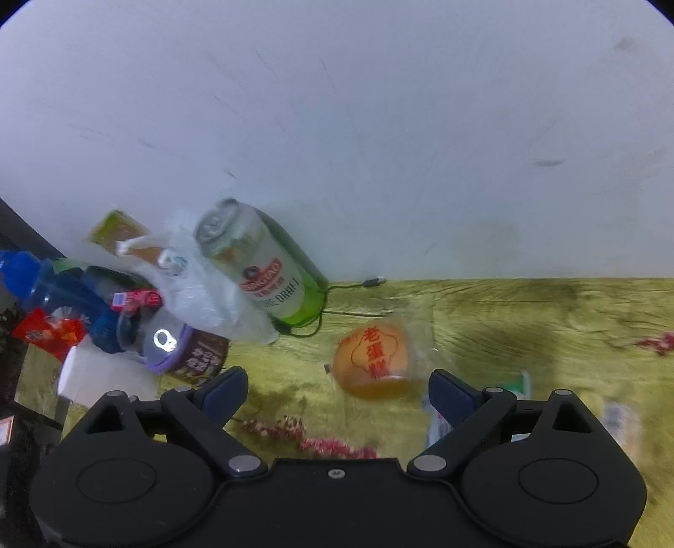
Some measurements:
How far from the camera would you say the spot at pixel <113, 309> is?
[1] 25.7 centimetres [2] 83.2 centimetres [3] 14.3 centimetres [4] 46.3 centimetres
Answer: [4]
Which has the lower depth value, the spot at pixel <363, 287> or the spot at pixel <406, 233>?
[1] the spot at pixel <363, 287> [2] the spot at pixel <406, 233>
Answer: [2]
I'm trying to tell which is farther from the camera, the spot at pixel <255, 33> or the spot at pixel <406, 368>.
[1] the spot at pixel <255, 33> [2] the spot at pixel <406, 368>
Answer: [2]
